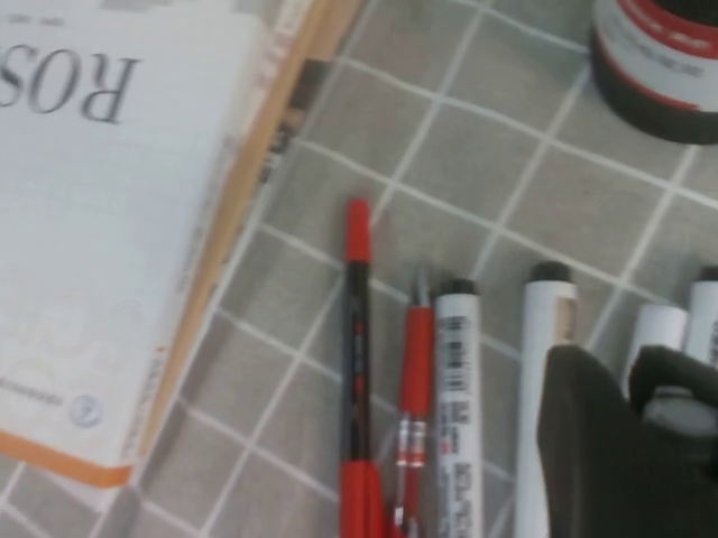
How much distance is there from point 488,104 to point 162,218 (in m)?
0.136

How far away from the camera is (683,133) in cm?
24.1

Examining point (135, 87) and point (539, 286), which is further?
point (135, 87)

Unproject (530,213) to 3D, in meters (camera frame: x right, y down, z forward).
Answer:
(0.069, -0.024, 0.259)

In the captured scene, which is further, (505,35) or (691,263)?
(505,35)

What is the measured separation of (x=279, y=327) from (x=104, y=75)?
13.2 centimetres

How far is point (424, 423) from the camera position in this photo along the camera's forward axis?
24.6 cm

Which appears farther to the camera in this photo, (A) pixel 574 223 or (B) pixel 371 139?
(B) pixel 371 139

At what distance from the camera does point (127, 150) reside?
27.6 centimetres

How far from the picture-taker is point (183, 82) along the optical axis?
0.915ft

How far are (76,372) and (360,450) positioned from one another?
10.7 cm

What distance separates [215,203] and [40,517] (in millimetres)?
156

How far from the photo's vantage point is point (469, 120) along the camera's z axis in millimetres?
274

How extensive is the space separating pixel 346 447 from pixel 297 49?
16.2 centimetres

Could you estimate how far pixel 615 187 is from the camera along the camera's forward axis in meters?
0.252

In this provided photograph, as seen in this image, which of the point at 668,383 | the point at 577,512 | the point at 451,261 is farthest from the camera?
the point at 451,261

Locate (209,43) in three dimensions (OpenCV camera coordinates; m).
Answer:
(-0.057, -0.096, 0.278)

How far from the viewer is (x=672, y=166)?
0.814 ft

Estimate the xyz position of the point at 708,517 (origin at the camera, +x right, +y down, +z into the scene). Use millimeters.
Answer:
(34, 23, 65)

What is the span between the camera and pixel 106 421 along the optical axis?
0.242 m

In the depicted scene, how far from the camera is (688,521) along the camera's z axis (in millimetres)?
64

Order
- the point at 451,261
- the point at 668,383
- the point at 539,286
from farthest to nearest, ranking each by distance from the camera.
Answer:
the point at 451,261 → the point at 539,286 → the point at 668,383

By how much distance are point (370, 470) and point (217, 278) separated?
0.093 meters
